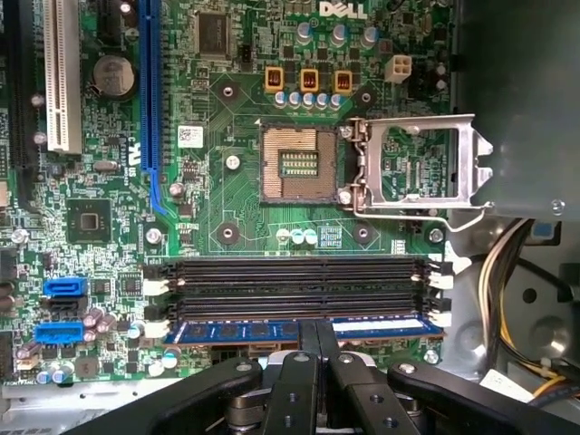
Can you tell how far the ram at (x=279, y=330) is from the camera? Approximately 0.180 m.
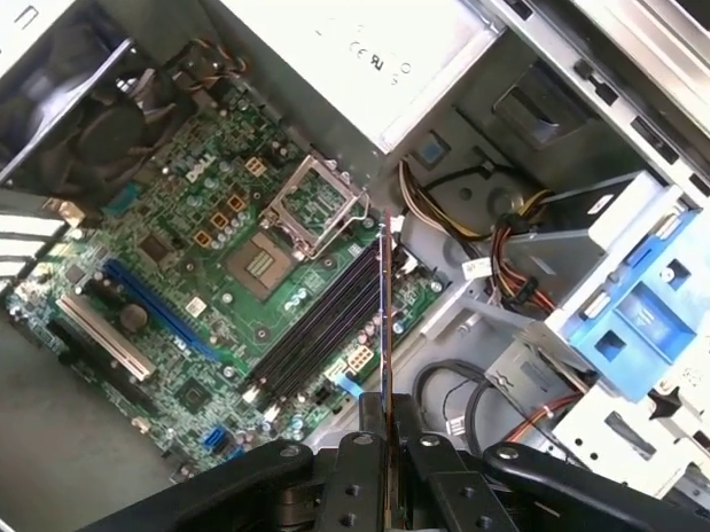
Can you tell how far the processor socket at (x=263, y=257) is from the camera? Approximately 0.349 m.
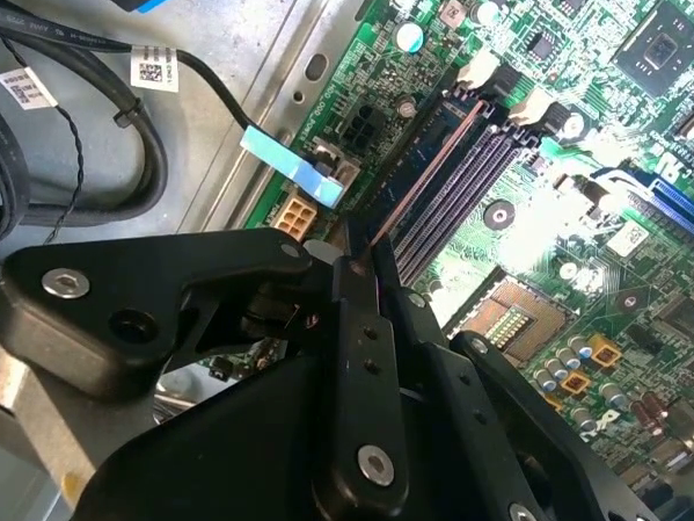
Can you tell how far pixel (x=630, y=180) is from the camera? Approximately 0.155 m.
